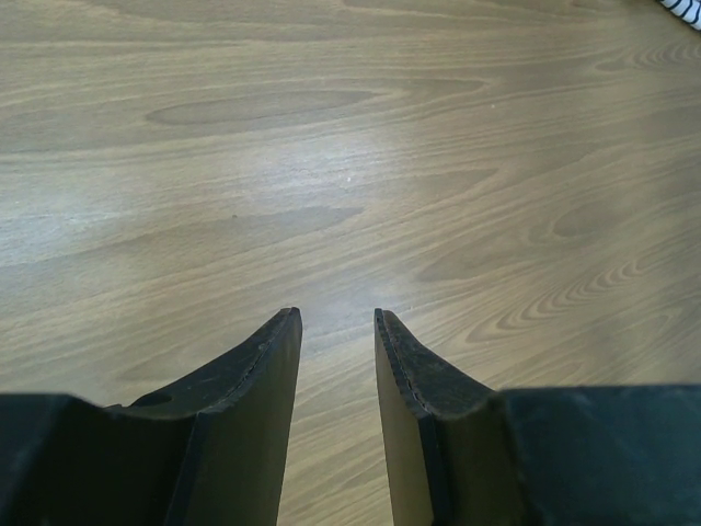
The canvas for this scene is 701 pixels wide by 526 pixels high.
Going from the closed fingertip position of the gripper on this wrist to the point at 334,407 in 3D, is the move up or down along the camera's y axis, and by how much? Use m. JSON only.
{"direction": "down", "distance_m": 0.087}

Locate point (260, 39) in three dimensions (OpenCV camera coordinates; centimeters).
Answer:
(-6.1, -14.9, 27.7)

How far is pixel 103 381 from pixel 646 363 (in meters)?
0.538

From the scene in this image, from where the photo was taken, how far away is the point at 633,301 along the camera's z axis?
46.4 cm

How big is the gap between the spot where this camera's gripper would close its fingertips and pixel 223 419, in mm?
89

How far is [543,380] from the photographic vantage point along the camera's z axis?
414mm

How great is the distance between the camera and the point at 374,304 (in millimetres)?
328

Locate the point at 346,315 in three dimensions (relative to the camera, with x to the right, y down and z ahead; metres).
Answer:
(-0.005, 0.034, 0.318)

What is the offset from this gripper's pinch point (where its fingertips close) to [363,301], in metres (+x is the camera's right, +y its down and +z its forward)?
(0.013, 0.008, 0.174)

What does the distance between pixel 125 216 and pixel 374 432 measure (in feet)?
0.773

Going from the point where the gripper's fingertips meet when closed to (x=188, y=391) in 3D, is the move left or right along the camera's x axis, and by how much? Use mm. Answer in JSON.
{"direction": "left", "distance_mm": 24}

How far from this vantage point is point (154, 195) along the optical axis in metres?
0.258

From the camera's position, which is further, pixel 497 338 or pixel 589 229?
pixel 589 229

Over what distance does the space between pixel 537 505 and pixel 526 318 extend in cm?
39.8

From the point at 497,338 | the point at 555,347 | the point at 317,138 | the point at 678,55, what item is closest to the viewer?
the point at 317,138

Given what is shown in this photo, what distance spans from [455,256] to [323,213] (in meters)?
0.121

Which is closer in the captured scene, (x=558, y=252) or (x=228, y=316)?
(x=228, y=316)

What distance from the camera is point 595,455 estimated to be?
0.031 meters

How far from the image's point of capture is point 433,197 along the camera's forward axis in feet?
1.125

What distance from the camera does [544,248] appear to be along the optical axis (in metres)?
0.400

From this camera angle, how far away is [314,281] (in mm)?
306

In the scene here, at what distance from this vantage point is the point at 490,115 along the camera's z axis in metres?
0.361

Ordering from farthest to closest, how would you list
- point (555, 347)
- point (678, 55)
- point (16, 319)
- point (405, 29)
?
1. point (678, 55)
2. point (555, 347)
3. point (405, 29)
4. point (16, 319)

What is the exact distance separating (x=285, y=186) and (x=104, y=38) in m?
0.131

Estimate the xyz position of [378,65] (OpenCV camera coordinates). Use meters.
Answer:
(0.018, -0.150, 0.313)

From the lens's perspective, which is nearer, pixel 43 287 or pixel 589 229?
pixel 43 287

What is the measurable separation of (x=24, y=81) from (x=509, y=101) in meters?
0.345
